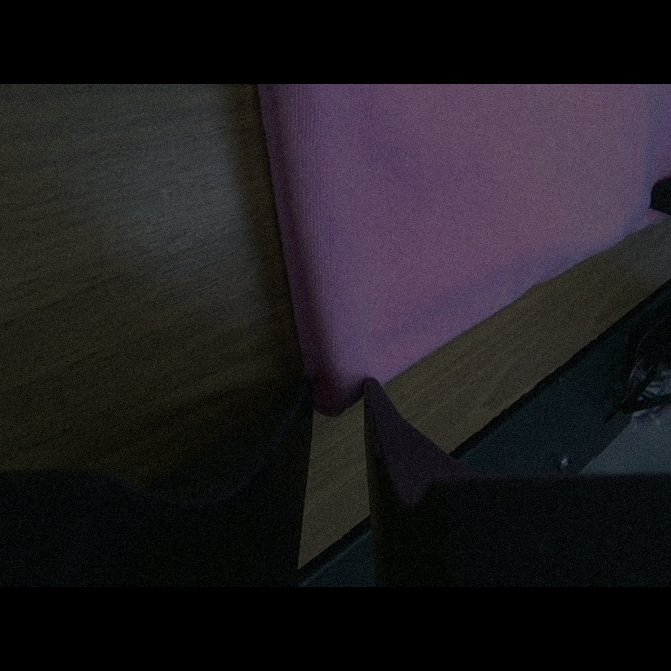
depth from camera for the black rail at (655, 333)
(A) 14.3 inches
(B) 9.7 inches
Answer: (A) 14.3 inches
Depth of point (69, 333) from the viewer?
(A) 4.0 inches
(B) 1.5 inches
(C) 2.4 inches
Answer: (A) 4.0 inches
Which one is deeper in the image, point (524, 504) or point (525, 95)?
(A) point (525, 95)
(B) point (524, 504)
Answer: (A) point (525, 95)
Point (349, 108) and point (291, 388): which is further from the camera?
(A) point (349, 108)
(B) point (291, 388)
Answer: (B) point (291, 388)
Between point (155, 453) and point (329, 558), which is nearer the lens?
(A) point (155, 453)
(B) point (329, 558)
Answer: (A) point (155, 453)
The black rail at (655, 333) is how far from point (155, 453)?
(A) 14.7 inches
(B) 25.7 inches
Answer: (A) 14.7 inches
